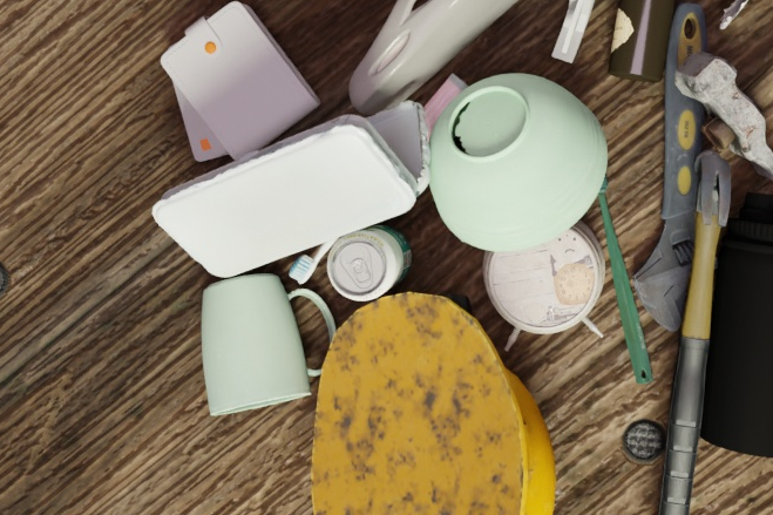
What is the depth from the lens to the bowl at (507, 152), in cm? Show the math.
Edges: (516, 72), (516, 251)
Real size across the view ≈ 14.1 cm
Size in the image = 251 - 72 = 179 px
Focal length ≈ 1080 px
Depth = focal length · real size / size in the image = 1080 · 14.1 / 179 = 85.1 cm
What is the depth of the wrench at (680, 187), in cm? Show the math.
Edges: (700, 10), (655, 322)
Real size across the view ≈ 26.3 cm
Size in the image = √((700 - 655)² + (322 - 10)²) = 315 px
Depth = focal length · real size / size in the image = 1080 · 26.3 / 315 = 90.2 cm
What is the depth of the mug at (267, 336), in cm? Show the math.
Edges: (267, 273), (267, 407)
Real size across the view ≈ 11.2 cm
Size in the image = 407 - 273 = 134 px
Depth = focal length · real size / size in the image = 1080 · 11.2 / 134 = 90.3 cm
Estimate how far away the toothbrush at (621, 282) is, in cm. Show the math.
Edges: (598, 192), (646, 383)
Real size across the view ≈ 16.6 cm
Size in the image = √((646 - 598)² + (383 - 192)²) = 197 px
Depth = focal length · real size / size in the image = 1080 · 16.6 / 197 = 91.0 cm
